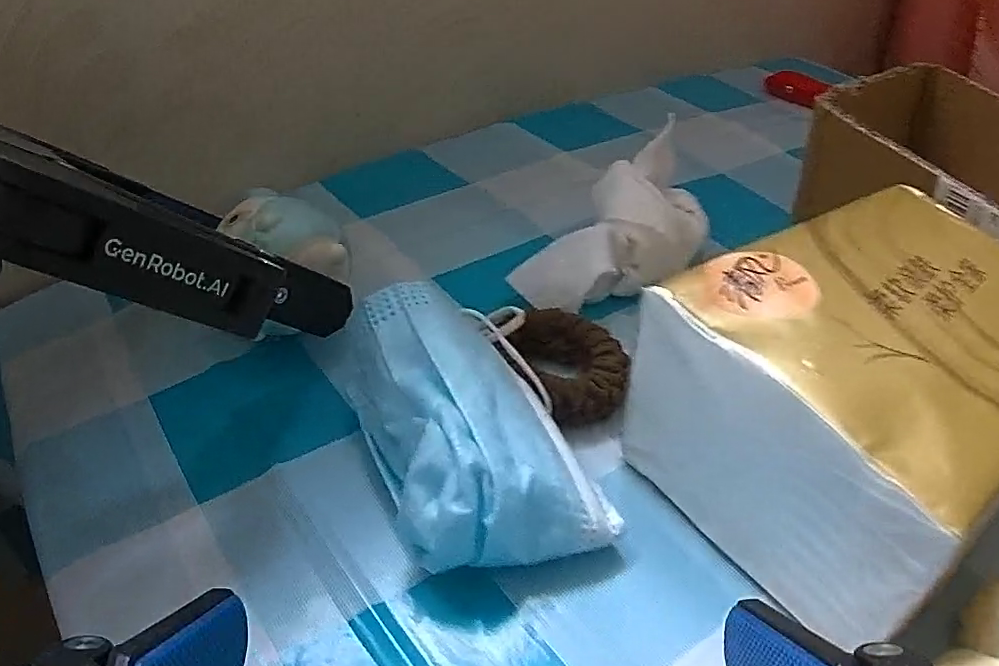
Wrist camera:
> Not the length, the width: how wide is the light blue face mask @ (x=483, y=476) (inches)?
approx. 1.8 inches
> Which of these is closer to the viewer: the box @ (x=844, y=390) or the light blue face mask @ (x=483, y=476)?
the box
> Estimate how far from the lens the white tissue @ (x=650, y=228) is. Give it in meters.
approx. 0.253 meters
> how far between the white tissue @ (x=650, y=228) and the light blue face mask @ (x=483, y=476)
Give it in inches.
approx. 5.1 inches
